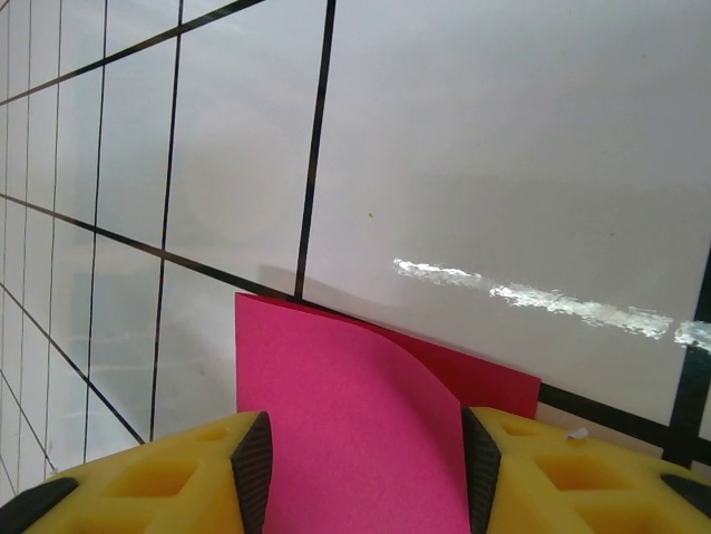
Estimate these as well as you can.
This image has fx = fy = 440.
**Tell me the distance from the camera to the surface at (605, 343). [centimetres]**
7.9 centimeters.

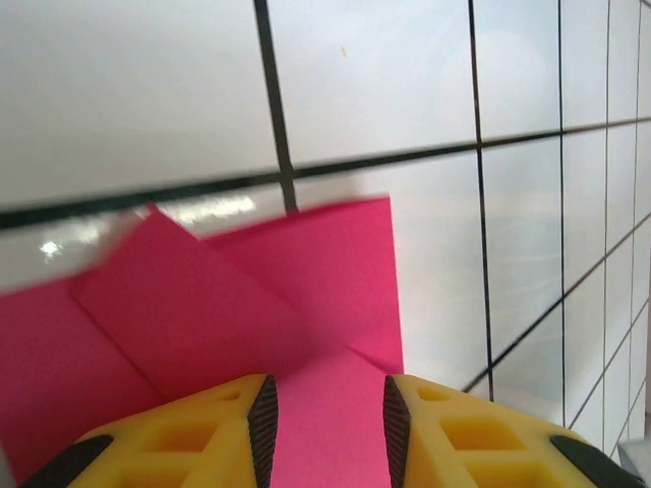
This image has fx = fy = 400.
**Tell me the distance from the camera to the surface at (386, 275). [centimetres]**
12.4 centimeters.

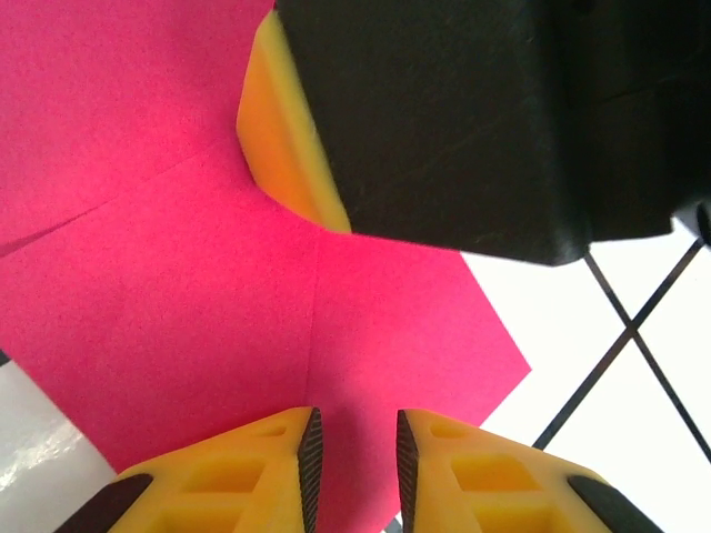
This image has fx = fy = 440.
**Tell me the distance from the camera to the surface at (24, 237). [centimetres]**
8.4 centimeters.

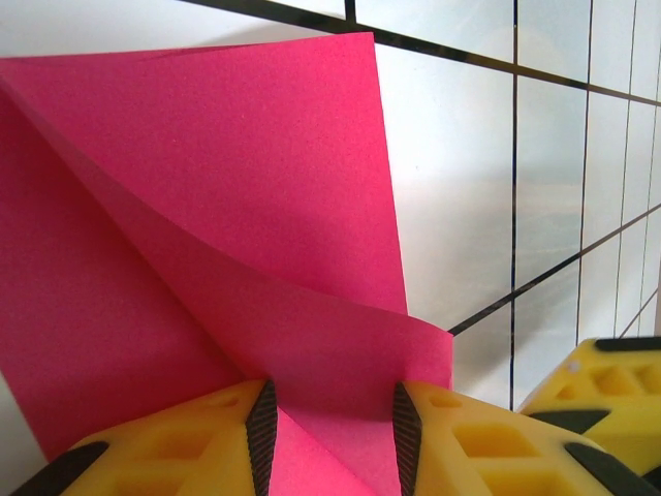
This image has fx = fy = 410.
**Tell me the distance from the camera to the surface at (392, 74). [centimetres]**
11.8 centimeters.

